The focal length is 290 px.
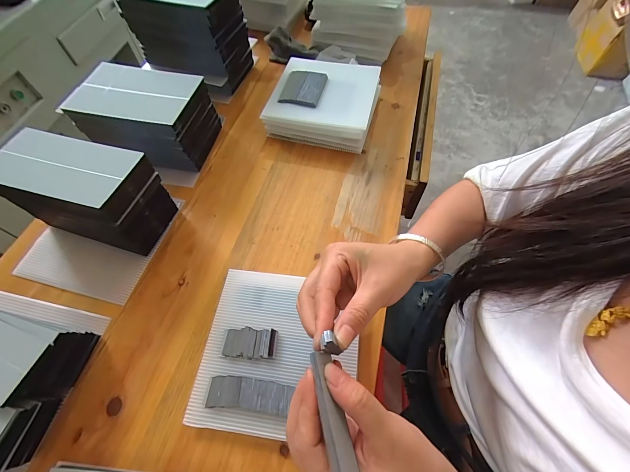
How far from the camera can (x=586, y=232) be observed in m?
0.209

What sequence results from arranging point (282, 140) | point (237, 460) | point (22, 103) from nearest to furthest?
point (237, 460), point (282, 140), point (22, 103)

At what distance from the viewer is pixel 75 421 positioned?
0.289 metres

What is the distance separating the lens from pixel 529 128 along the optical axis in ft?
4.759

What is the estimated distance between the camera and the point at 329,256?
249 millimetres

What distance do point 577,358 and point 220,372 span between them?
29.8 centimetres

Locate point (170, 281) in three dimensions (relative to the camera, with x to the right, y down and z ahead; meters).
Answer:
(-0.180, 0.056, 0.365)

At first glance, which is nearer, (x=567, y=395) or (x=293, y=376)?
(x=567, y=395)

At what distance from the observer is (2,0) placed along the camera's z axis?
0.804 meters

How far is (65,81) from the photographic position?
976 mm

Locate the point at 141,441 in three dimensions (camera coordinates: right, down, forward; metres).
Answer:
(-0.167, 0.197, 0.281)

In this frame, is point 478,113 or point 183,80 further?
point 478,113

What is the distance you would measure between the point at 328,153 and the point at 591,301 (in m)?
0.367

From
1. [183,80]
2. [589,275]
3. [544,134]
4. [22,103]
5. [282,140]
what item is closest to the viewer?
[589,275]

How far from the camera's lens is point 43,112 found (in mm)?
981

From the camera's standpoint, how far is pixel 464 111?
153.9cm

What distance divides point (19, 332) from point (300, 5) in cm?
68.4

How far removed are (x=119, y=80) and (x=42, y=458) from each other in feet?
1.476

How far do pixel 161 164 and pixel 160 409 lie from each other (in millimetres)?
331

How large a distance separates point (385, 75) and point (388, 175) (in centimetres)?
24.5

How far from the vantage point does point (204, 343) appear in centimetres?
32.4

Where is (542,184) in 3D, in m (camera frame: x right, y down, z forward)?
(0.205, -0.046, 0.263)
